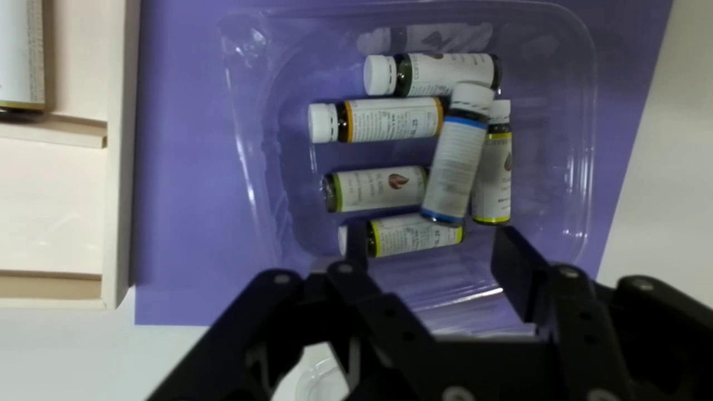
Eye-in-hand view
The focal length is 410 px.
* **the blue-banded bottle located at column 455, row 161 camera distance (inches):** 9
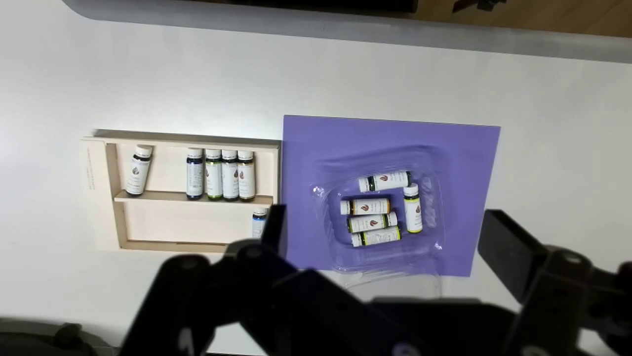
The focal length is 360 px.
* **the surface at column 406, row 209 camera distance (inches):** 22
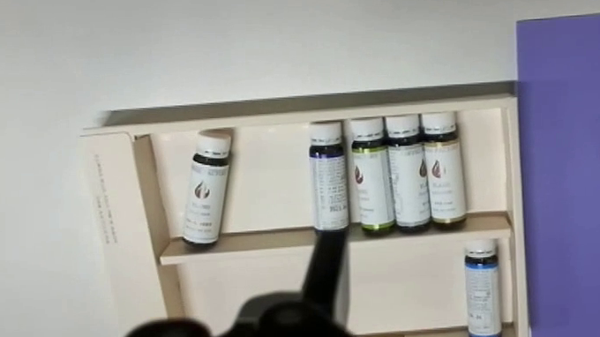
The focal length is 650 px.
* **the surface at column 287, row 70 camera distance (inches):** 17
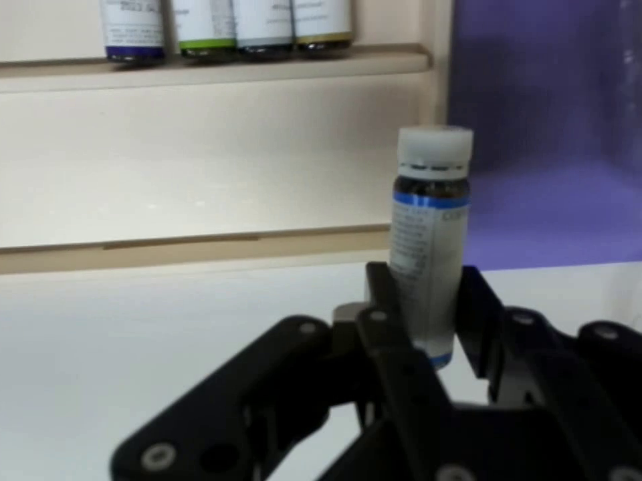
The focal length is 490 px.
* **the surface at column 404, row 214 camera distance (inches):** 6
